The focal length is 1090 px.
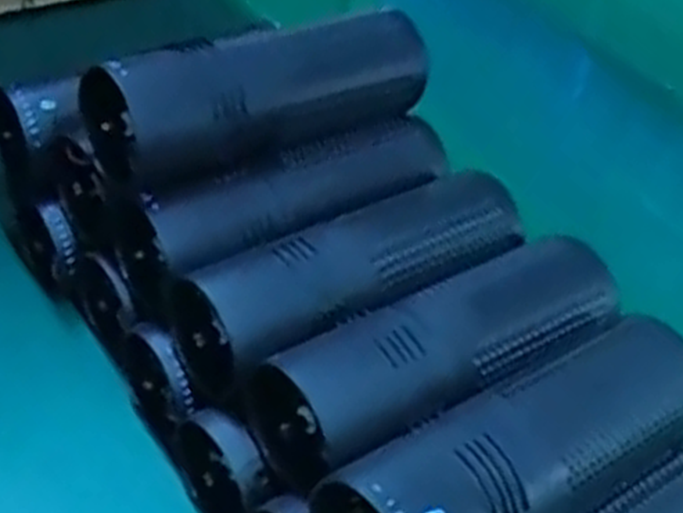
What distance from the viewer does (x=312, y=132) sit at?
1.693 ft

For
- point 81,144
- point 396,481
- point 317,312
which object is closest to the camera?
point 396,481

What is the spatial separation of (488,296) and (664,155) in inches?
68.56

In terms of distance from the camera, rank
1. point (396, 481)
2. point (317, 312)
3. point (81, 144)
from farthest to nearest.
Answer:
point (81, 144) → point (317, 312) → point (396, 481)

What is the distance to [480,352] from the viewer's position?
0.432 metres

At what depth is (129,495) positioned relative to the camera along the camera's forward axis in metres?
0.477

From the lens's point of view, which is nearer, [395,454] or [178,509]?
[395,454]

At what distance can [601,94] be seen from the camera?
2182 millimetres

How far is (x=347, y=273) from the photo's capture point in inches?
18.33

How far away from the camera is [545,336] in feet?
1.464

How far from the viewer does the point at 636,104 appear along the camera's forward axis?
2.151 meters

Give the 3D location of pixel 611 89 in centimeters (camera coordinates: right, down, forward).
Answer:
(52.9, -32.8, 217.7)

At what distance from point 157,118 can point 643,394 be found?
0.230 metres

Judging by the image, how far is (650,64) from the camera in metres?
2.147

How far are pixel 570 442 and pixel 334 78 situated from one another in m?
0.210

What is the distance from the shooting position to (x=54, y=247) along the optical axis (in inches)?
21.76

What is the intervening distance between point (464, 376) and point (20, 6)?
52.8 cm

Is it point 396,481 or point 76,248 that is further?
point 76,248

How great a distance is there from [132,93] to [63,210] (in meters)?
0.101

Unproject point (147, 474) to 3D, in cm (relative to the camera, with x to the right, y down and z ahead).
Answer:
(-8.6, 9.7, 48.5)

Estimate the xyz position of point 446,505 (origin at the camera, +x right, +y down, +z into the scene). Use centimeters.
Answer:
(3.5, 8.4, 37.5)

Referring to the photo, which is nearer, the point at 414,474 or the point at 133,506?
the point at 414,474

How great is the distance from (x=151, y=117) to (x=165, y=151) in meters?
0.016
